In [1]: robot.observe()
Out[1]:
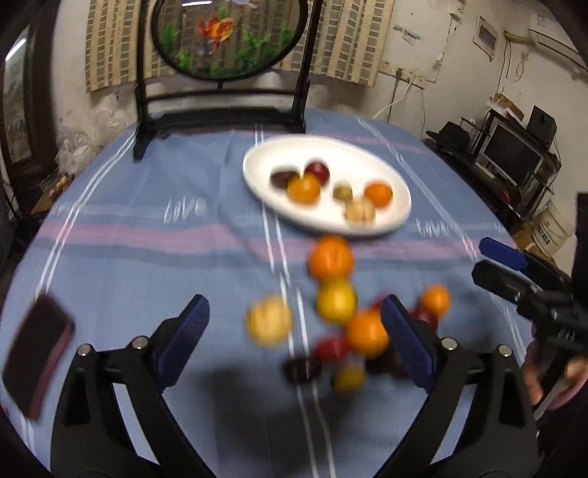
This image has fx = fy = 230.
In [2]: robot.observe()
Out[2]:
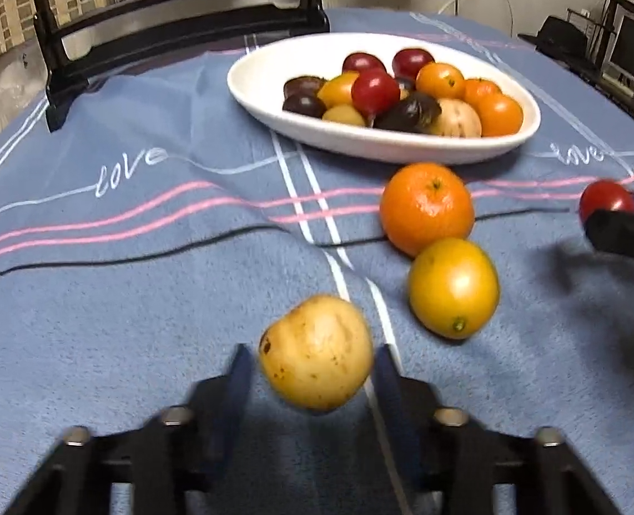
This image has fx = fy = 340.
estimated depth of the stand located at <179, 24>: 32.4 cm
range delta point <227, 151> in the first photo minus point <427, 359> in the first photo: 31.4 cm
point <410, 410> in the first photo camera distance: 13.3 cm
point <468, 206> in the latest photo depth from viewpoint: 14.2 cm
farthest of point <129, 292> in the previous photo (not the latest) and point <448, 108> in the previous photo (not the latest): point <448, 108> in the previous photo (not the latest)
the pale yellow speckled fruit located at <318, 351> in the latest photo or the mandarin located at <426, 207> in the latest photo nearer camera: the pale yellow speckled fruit
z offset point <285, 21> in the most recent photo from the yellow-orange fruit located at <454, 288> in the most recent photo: 24.4 cm
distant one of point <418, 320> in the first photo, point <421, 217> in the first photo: point <421, 217> in the first photo
